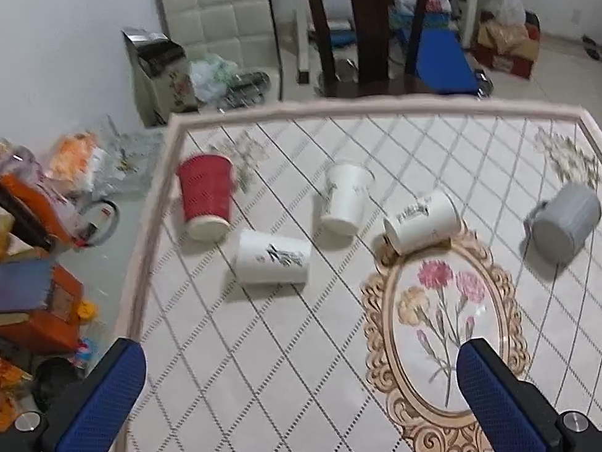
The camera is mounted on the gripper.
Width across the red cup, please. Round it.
7 centimeters.
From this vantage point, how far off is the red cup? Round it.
52 centimeters.
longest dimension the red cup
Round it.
12 centimeters.
